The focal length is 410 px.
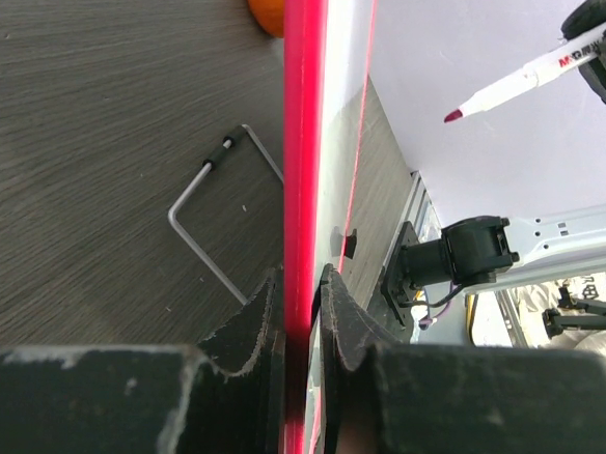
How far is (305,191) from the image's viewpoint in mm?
75

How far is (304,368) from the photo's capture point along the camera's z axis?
10.0 centimetres

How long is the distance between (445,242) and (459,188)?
1.043ft

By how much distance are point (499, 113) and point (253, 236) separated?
60.7 centimetres

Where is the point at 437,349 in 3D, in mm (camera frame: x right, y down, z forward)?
(11, 10, 34)

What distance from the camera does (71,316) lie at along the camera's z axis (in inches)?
7.78

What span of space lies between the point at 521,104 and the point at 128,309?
2.423 ft

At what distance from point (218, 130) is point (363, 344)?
28.5cm

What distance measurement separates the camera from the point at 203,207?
295 millimetres

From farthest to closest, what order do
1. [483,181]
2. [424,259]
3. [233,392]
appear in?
1. [483,181]
2. [424,259]
3. [233,392]

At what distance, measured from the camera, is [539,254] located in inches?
19.51

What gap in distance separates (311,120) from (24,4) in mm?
240

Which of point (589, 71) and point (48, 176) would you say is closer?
point (589, 71)

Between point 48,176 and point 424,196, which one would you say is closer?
point 48,176

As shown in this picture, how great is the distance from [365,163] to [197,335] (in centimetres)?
41.2

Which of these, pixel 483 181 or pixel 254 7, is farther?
pixel 483 181

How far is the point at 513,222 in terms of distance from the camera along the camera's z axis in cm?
51.1

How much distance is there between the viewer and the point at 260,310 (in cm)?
10.0

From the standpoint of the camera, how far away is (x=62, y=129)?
0.722 ft

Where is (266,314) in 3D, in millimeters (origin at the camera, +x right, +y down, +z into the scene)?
(-9, 21, 97)

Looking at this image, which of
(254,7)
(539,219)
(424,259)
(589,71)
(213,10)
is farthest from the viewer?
(424,259)

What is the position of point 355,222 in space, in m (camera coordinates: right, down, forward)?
(0.066, -0.006, 0.515)

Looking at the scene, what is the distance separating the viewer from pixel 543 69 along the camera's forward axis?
0.146 m
